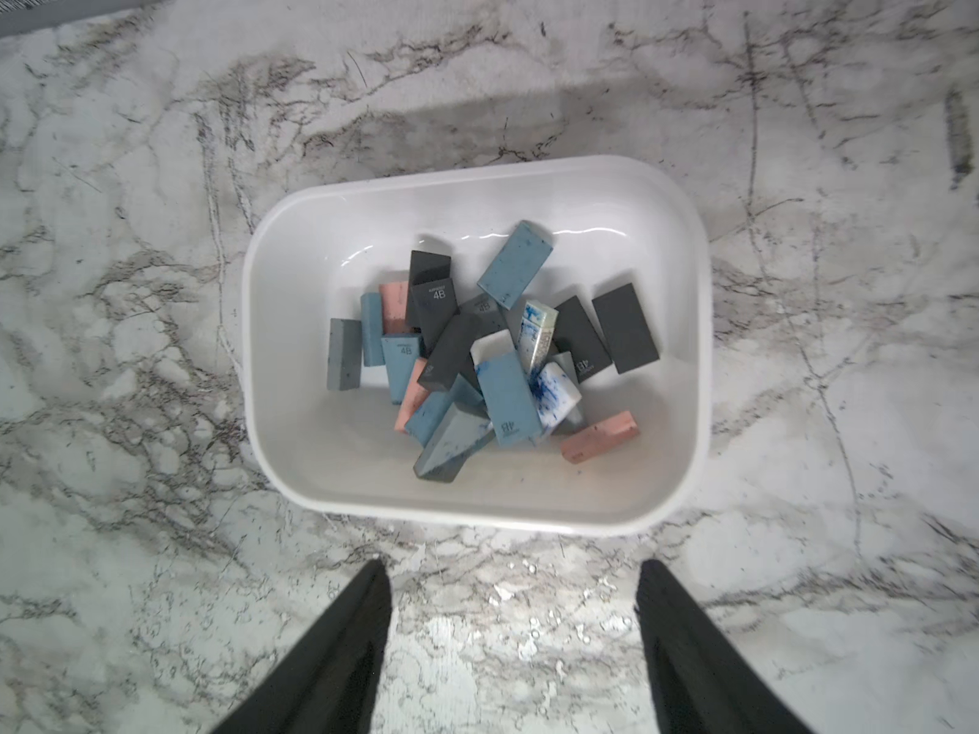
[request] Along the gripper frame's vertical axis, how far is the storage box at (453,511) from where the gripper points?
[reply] 74 millimetres down.
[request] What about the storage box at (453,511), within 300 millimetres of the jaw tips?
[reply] Yes.
